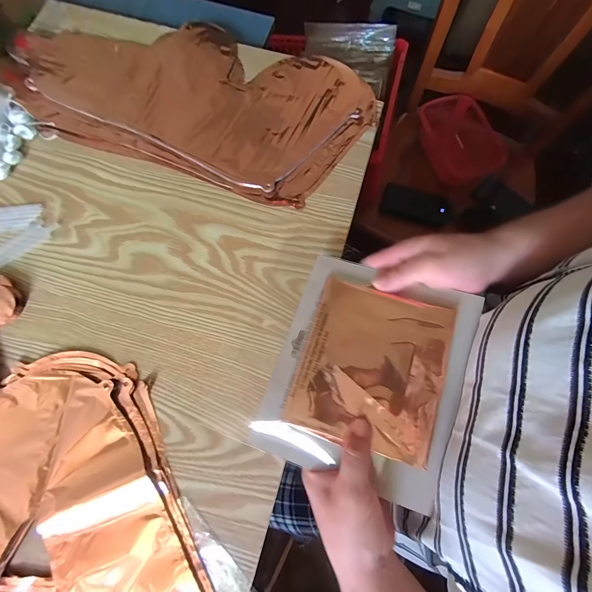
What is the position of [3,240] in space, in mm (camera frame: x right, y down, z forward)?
(-344, -64, 371)

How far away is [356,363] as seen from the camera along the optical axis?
0.884 feet

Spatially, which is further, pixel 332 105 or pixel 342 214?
pixel 332 105

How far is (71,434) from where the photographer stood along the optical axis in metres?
0.306

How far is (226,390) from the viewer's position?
0.320 meters

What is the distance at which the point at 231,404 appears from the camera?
0.315 metres

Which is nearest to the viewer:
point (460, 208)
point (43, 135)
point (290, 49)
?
point (43, 135)

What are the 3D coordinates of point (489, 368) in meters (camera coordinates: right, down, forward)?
(0.142, 0.054, 0.218)

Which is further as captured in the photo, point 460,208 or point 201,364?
point 460,208

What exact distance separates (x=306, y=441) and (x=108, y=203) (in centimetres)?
35.7

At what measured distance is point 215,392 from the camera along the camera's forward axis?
0.320m

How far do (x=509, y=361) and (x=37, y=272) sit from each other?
0.479 metres

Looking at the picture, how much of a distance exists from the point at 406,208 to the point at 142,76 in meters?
0.567

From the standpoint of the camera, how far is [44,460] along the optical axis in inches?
11.97

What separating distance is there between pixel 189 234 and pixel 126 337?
0.449 ft

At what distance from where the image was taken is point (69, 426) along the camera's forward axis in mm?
309

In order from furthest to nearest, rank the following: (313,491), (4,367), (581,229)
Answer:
(4,367) > (581,229) > (313,491)

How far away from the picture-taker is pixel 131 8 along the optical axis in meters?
0.479

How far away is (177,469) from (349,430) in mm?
181

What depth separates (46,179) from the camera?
1.287 feet

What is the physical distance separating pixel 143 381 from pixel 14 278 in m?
0.198

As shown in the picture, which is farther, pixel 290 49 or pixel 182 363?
pixel 290 49

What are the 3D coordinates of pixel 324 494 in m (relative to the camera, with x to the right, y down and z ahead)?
(0.023, 0.157, 0.236)
